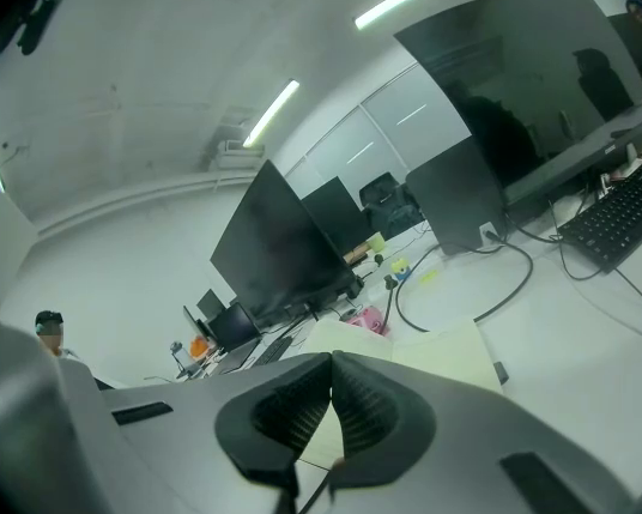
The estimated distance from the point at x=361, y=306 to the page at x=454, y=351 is 13.6 inches.
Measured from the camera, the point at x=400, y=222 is 51.9 inches away.
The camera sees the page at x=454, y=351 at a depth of 7.8 inches.
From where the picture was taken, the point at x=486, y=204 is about 12.9 inches away.
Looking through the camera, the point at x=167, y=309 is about 79.1 inches away.
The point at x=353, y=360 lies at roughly 3.5 inches from the camera.
